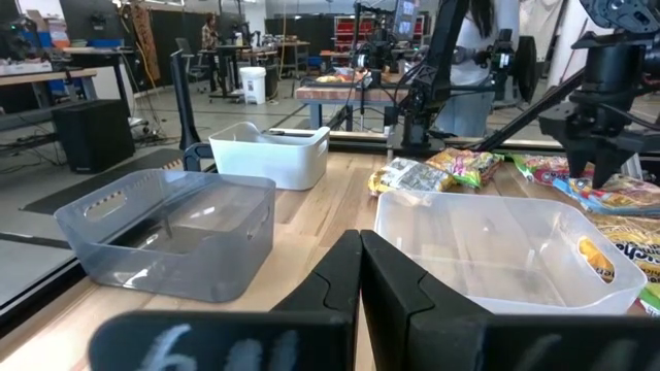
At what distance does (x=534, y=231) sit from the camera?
36.3 cm

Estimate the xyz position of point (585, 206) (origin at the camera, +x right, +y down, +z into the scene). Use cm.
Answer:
(38.2, 2.8, 49.8)

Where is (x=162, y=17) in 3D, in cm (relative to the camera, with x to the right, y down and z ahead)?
(-258.4, -261.0, 503.6)

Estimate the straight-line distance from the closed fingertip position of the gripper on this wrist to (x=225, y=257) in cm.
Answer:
23.6

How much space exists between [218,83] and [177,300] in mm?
6218

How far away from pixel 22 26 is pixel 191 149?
384.3 cm

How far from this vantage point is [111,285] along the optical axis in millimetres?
349

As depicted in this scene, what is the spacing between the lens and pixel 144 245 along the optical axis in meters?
0.41

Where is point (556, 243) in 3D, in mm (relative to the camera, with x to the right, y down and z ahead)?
(237, 59, 350)

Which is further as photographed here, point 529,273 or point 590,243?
point 529,273

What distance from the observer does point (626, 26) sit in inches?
16.50

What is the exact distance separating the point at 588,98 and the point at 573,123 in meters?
0.04

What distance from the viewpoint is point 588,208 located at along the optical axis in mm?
492

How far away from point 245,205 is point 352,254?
0.39 meters

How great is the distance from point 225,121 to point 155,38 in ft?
6.48

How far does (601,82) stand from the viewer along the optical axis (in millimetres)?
454

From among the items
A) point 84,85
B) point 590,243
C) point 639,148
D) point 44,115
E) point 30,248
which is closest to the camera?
point 590,243

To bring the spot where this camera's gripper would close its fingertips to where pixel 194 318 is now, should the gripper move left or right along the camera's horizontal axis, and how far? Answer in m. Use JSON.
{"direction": "left", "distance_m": 0.024}

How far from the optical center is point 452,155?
24.82 inches

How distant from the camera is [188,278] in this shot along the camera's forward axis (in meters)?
0.32

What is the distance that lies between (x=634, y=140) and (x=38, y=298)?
0.69 meters

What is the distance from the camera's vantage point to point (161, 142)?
12.308 feet

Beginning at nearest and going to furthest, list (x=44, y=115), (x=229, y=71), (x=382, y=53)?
(x=382, y=53) → (x=44, y=115) → (x=229, y=71)

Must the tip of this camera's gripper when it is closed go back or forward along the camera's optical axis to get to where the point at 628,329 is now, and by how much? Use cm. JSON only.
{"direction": "back", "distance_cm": 7.4}

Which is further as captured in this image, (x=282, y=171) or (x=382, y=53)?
(x=382, y=53)

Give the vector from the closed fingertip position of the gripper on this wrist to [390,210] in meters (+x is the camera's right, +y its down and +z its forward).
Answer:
(0.056, 0.006, 0.269)

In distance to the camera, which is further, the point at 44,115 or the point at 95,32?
the point at 95,32
